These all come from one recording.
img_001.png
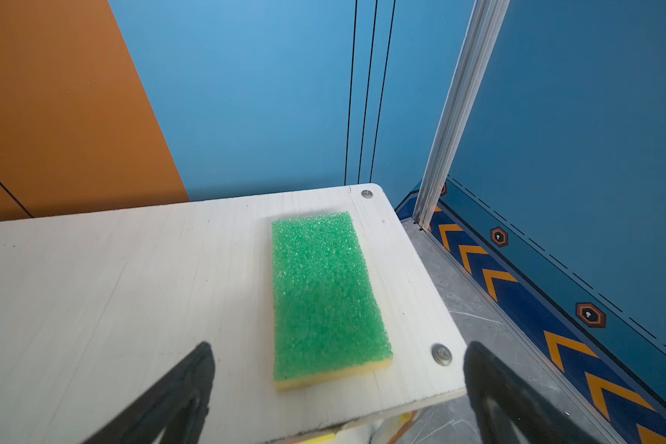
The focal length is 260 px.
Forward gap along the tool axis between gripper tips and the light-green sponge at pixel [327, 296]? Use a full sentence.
The approach-axis offset between the TCP and the light-green sponge at pixel [327, 296] is 6.4cm.

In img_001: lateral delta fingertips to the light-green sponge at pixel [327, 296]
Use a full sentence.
The side-to-side move that centers the gripper on the light-green sponge at pixel [327, 296] is 0.7cm left.

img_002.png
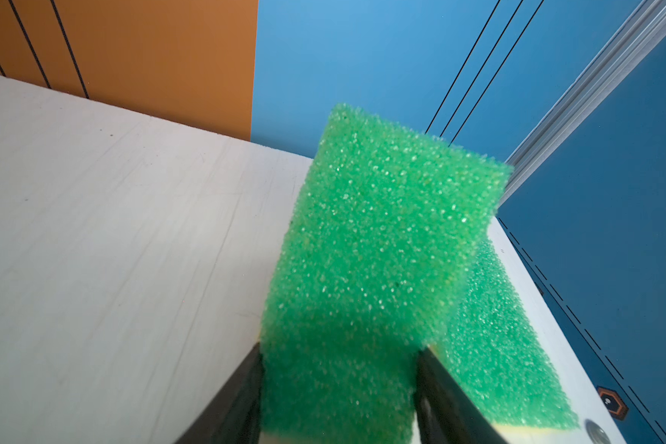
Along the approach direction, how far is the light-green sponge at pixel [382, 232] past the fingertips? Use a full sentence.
The remaining forward travel before the fingers are even with the light-green sponge at pixel [382, 232] is 0.8cm.

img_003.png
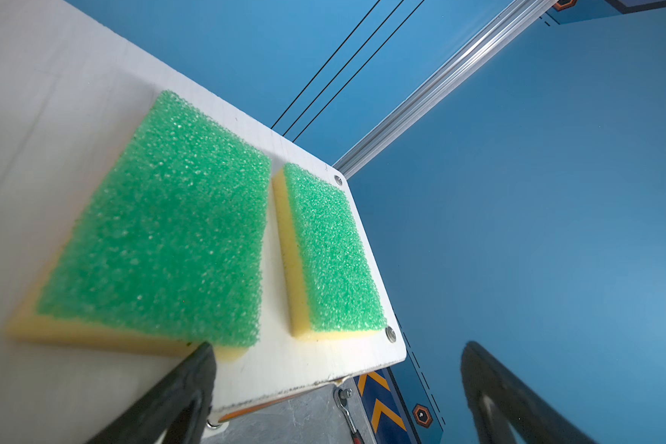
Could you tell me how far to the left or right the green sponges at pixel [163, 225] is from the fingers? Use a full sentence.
With respect to the gripper tips, the lateral displacement of the green sponges at pixel [163, 225] is 6.6cm left.

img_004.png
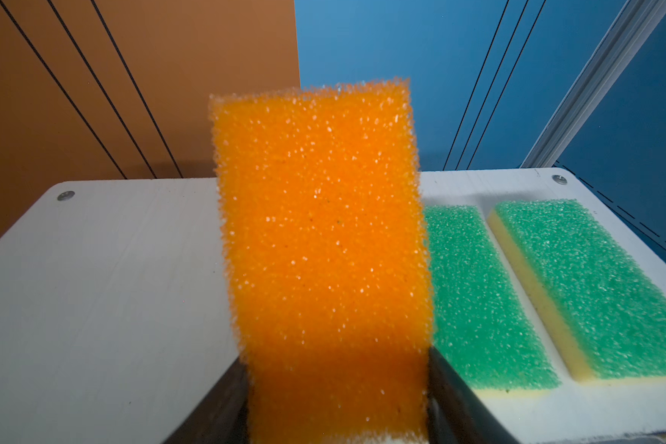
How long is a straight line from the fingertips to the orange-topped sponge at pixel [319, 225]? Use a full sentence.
The orange-topped sponge at pixel [319, 225] is located 4.9cm from the end effector's fingertips.

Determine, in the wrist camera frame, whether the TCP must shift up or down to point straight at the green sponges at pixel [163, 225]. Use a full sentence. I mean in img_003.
As shown by the wrist cam, the gripper reaches the green sponges at pixel [163, 225] in aim by moving up.

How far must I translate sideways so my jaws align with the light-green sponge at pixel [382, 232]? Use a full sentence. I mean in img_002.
In the left-right direction, the light-green sponge at pixel [382, 232] is displaced from the claw by 1.4cm right.

